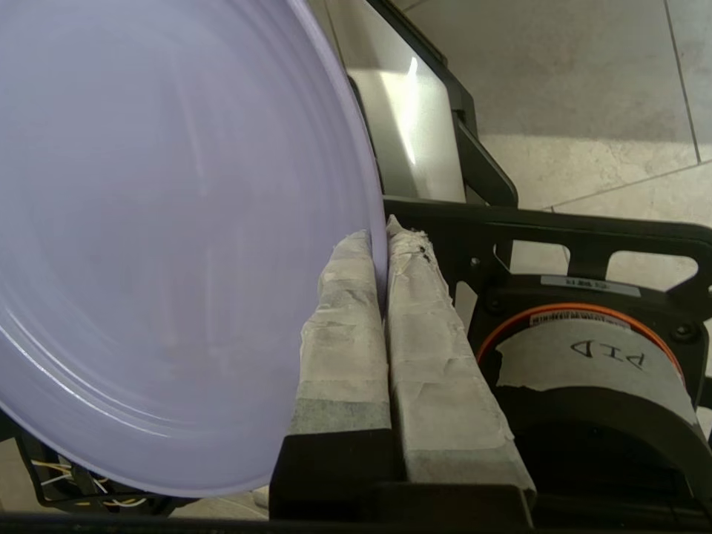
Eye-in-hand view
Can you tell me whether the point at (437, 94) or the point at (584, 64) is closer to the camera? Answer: The point at (437, 94).
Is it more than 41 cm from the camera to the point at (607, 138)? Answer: Yes.
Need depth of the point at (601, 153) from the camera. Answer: About 64.9 cm.
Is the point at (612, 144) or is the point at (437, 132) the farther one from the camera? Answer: The point at (612, 144).
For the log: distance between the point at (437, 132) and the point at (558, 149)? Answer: About 26.4 cm.
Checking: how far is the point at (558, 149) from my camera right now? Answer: About 66.6 cm.
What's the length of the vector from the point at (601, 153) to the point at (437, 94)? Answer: About 30.2 cm.
